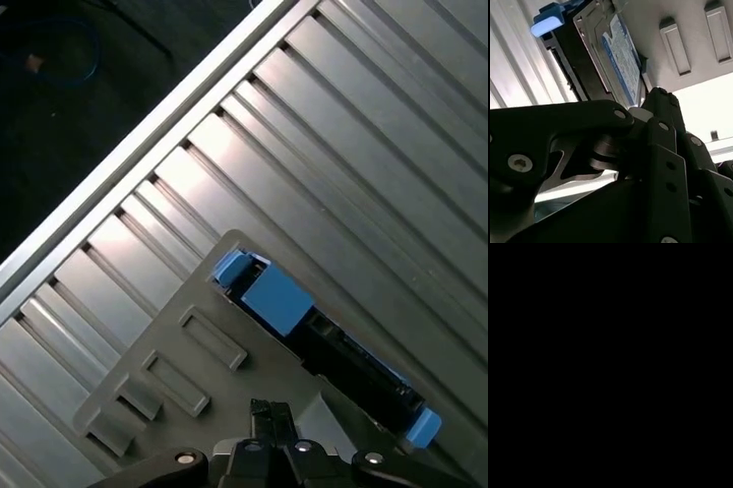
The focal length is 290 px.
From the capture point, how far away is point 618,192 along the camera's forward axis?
8.5 cm

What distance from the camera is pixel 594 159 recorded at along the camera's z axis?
0.363 ft

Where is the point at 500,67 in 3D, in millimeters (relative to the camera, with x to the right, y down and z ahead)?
(-124, -60, 343)

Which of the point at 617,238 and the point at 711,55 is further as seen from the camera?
the point at 711,55

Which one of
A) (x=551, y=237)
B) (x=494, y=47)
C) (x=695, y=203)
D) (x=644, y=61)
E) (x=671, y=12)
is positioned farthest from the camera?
(x=494, y=47)

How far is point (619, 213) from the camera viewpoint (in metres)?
0.078

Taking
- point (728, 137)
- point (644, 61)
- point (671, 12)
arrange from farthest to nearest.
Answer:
1. point (728, 137)
2. point (644, 61)
3. point (671, 12)

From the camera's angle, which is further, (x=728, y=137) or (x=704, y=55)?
(x=728, y=137)

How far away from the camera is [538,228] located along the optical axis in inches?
2.66

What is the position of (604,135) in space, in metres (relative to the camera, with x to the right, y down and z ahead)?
(-0.002, 0.005, 0.105)

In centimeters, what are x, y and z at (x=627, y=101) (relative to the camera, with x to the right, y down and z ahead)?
(1.1, -1.4, 20.4)

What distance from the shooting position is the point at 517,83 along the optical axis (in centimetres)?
35.2

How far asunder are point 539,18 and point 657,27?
167 mm

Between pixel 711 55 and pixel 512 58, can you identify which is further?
pixel 512 58

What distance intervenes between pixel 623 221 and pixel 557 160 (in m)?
0.034

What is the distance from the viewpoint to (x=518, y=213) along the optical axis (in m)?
0.076

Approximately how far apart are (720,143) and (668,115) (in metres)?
0.257

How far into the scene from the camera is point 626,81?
0.724ft

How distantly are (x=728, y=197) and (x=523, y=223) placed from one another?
0.059 meters

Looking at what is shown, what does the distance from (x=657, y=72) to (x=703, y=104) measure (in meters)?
0.071

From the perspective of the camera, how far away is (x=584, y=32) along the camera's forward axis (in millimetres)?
164

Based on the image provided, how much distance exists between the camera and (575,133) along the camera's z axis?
0.096 meters

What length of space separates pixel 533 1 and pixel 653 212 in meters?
0.285
